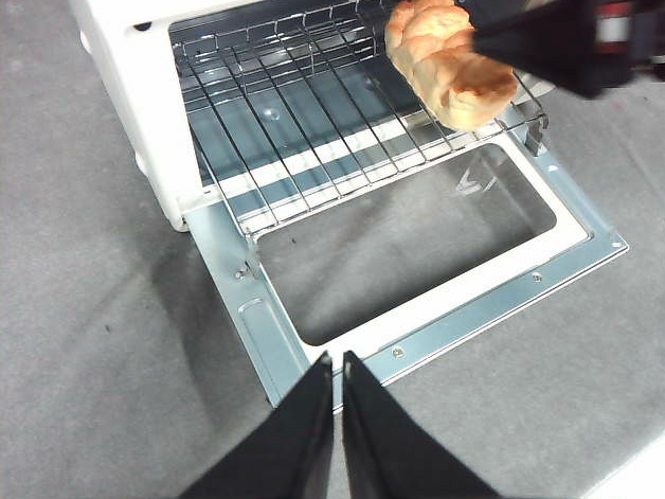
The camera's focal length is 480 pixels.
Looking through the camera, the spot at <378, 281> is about 0.38 m away.
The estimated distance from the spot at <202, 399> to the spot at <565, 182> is 0.34 m.
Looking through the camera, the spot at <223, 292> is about 0.31 m away.
